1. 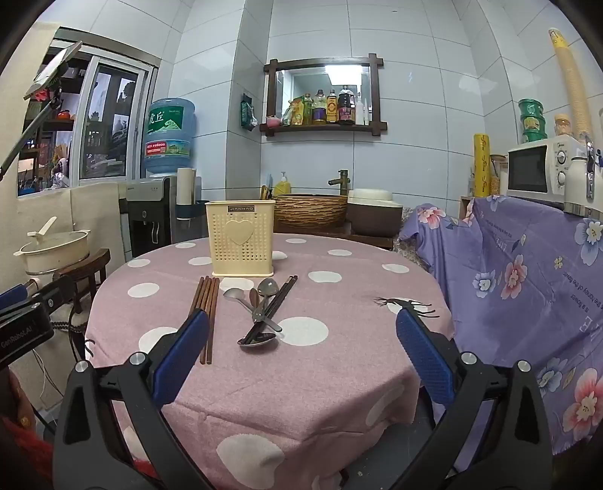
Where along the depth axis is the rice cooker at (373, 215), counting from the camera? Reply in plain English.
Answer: The depth is 33.9 inches.
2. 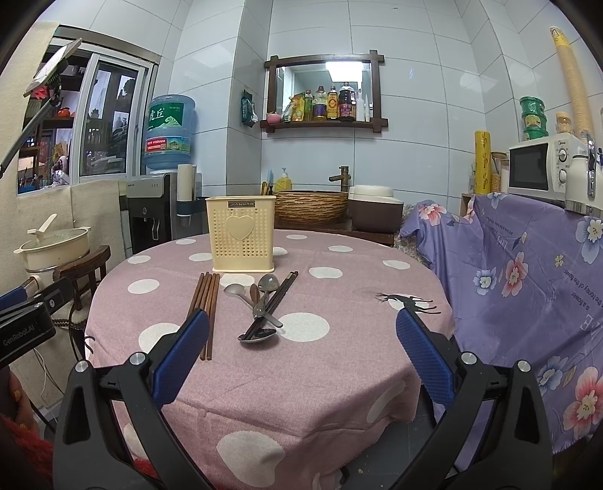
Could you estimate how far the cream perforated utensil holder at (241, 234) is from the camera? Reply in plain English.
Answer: Around 17.8 inches.
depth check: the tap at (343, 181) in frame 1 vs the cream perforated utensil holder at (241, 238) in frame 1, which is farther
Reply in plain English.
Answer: It would be the tap.
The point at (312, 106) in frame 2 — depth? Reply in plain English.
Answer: I'd say 46.9 inches.
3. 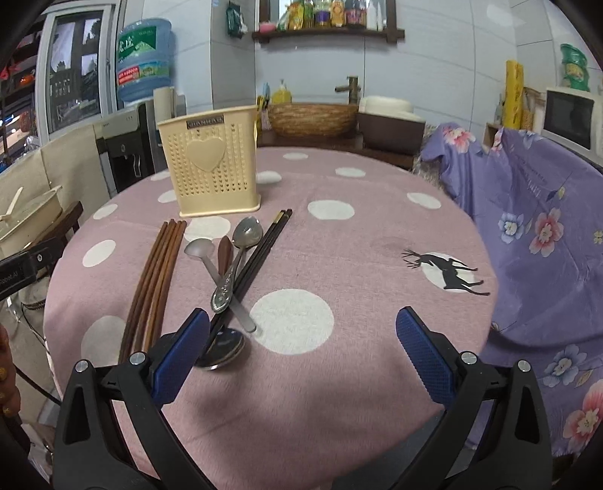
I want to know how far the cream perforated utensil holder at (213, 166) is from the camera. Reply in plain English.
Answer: It's roughly 11.6 inches from the lens.
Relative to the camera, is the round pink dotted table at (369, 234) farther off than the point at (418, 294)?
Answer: Yep
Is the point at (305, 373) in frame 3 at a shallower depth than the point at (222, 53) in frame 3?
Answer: Yep
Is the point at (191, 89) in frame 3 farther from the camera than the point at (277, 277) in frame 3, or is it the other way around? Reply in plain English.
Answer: The point at (191, 89) in frame 3 is the more distant one.
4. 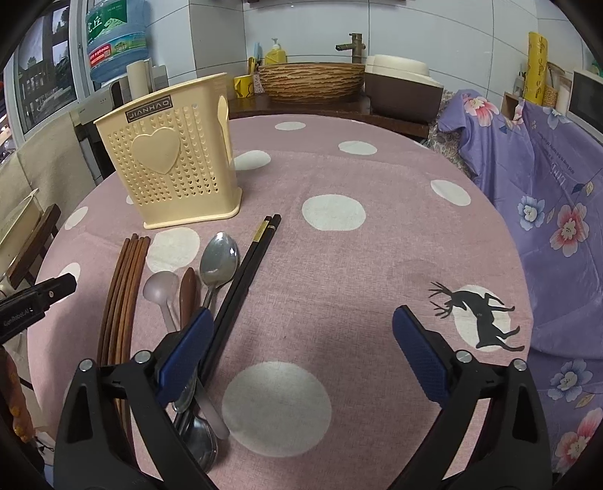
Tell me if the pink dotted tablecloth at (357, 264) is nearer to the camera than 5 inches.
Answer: Nope
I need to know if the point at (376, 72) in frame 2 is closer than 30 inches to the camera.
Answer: Nope
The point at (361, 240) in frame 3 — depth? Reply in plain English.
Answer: 11.0 inches.
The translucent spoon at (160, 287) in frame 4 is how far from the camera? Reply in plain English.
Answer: Roughly 7.4 inches from the viewpoint.
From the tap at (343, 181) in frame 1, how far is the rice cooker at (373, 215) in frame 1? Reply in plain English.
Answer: I'd say 17.8 inches.
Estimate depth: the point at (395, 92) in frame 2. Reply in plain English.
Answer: I'd say 43.7 inches.
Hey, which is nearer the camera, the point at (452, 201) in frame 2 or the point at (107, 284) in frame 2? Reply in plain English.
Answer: The point at (107, 284) in frame 2 is in front.
